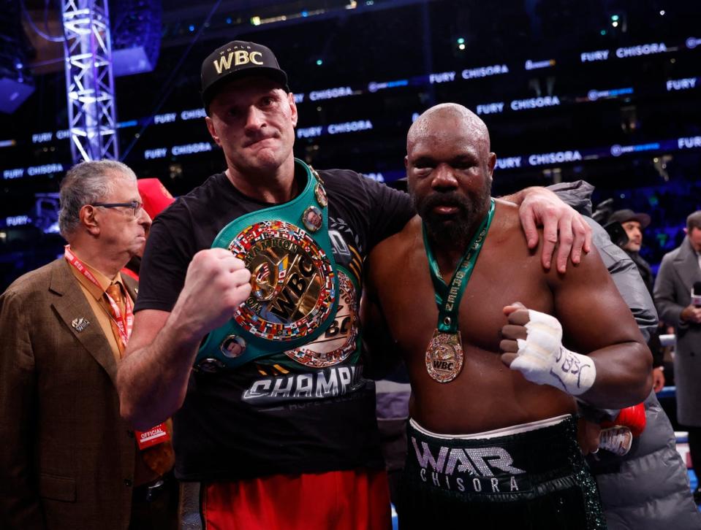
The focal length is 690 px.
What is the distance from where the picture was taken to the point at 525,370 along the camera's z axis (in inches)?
48.4

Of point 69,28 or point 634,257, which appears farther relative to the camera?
point 69,28

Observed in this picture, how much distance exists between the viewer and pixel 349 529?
1.49 meters

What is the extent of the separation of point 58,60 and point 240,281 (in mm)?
10896

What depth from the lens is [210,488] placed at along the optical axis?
1469 mm

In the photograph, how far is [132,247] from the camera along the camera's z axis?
229cm

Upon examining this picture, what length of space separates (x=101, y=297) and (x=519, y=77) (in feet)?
31.9

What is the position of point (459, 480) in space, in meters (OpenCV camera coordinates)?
(0.23, 0.45, 1.44)

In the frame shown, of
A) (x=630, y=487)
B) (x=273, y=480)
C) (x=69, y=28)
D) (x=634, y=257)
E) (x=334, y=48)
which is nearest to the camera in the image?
(x=273, y=480)

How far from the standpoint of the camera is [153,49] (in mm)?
9992

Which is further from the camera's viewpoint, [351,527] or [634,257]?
[634,257]

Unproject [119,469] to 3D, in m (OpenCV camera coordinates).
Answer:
(-0.68, 0.61, 2.04)

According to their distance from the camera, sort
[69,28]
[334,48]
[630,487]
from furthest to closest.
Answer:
[334,48] > [69,28] > [630,487]

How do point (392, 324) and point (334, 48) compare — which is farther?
point (334, 48)

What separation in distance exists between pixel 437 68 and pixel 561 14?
2.04m

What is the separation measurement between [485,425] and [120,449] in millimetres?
1152

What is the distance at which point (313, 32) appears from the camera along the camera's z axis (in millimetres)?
11570

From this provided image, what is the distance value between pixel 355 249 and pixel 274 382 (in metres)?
0.38

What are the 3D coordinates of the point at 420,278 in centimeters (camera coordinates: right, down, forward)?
(17, 3, 162)

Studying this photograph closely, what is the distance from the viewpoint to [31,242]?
1127cm

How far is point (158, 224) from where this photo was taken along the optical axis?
1.46m

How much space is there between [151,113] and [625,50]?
7.80m

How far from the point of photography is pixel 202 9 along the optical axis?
1147cm
